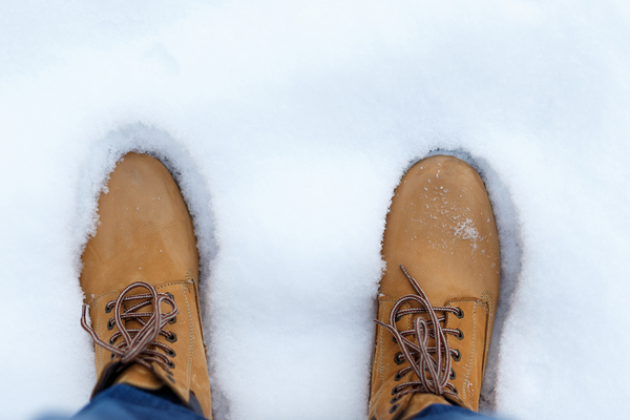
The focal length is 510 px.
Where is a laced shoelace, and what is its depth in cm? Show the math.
Position in the image: (421, 351)
Opposite edges: (401, 265), (432, 393)
Span in pixels = sqrt((432 - 401)**2 + (393 - 265)**2) = 132 px
Actual span ~ 11.5 cm
Distance from the camera = focal length * actual span / span in pixels = 510 * 11.5 / 132 = 44.4 cm
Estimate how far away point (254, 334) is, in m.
0.492
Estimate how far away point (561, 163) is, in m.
0.476
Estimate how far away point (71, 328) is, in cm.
48.5
